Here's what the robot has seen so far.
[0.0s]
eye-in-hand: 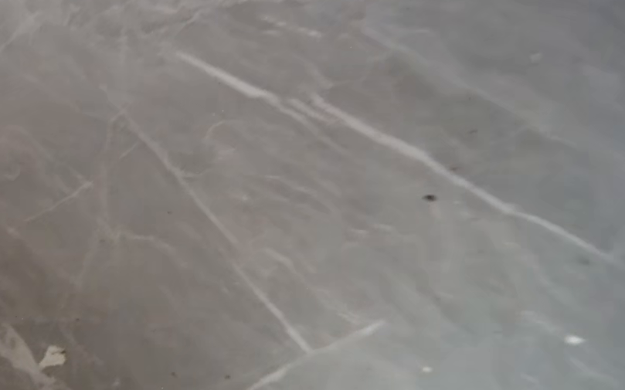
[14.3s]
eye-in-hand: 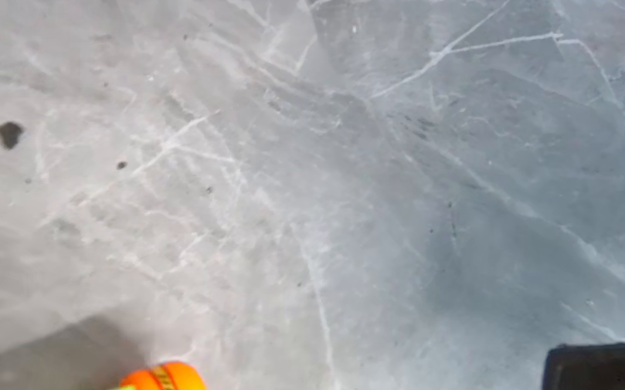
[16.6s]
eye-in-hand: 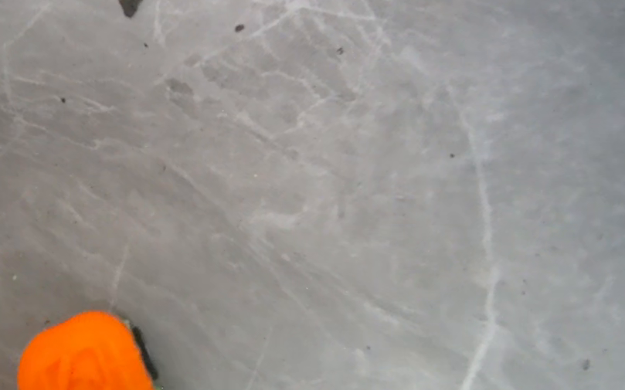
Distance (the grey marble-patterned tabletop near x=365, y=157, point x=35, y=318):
9.9cm
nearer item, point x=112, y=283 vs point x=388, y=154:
point x=112, y=283
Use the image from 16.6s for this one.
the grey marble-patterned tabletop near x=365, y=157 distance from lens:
15.6cm
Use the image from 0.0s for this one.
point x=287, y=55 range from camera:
15.9cm
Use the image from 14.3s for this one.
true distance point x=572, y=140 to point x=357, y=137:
13.1cm
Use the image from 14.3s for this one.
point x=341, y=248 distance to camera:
18.6cm
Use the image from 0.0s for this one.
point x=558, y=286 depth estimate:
16.4cm
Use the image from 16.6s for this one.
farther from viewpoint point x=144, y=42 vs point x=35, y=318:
point x=144, y=42
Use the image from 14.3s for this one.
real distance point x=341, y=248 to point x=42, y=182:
10.2cm
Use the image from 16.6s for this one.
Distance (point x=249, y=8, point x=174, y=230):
6.5cm
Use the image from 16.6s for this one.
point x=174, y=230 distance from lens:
13.8cm
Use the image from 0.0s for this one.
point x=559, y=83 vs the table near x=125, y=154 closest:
the table near x=125, y=154
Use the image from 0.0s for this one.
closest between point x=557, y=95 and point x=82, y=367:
point x=82, y=367
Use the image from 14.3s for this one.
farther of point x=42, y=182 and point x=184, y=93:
point x=184, y=93
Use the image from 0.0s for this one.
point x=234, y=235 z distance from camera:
14.9cm
